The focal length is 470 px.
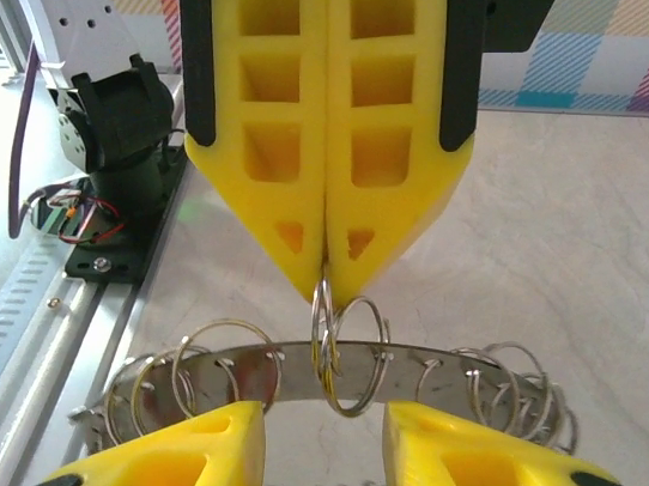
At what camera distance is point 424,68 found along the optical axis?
0.252 feet

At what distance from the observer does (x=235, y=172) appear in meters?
0.083

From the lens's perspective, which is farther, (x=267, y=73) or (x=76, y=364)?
(x=76, y=364)

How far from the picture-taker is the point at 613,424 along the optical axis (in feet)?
1.097

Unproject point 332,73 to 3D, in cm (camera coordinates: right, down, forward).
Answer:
(0.1, -2.8, 7.8)

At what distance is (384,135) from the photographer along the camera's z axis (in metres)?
0.081

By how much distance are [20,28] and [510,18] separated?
0.743m

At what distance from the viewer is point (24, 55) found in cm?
66.1

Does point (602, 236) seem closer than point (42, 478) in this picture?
No

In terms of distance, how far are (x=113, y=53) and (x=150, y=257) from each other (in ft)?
0.568

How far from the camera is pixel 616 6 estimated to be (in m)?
0.634

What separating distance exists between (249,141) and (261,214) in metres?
0.013

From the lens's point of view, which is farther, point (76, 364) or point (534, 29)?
point (76, 364)

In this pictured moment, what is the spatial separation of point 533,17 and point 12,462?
1.218 feet

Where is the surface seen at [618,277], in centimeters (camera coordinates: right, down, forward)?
(27.2, 3.2, 43.6)

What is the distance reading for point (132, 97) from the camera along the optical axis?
0.374 meters

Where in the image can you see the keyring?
(423, 377)

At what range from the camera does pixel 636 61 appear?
68.8 centimetres
